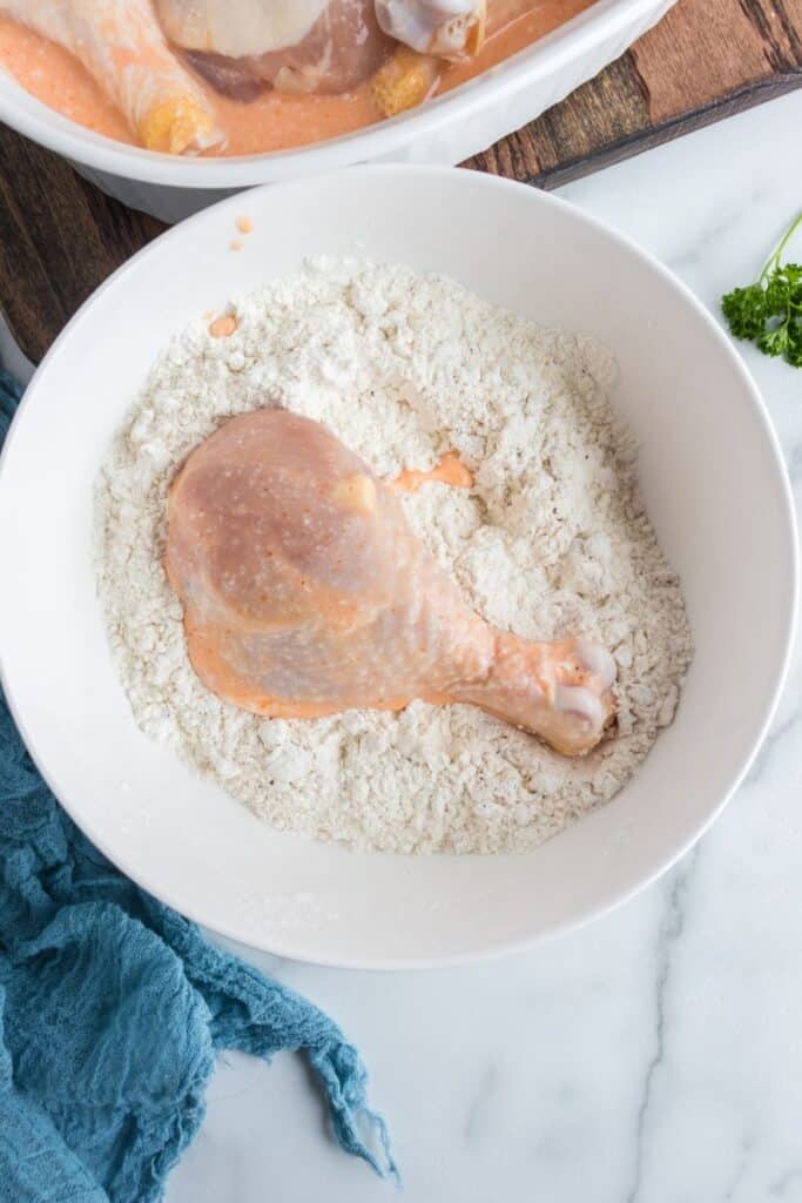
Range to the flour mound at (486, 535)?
around 51.2 centimetres

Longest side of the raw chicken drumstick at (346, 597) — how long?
around 12.9 centimetres

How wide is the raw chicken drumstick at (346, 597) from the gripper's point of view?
around 6.5 centimetres

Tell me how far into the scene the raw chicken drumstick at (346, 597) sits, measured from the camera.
around 48.9 centimetres

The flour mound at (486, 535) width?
around 16.7 centimetres

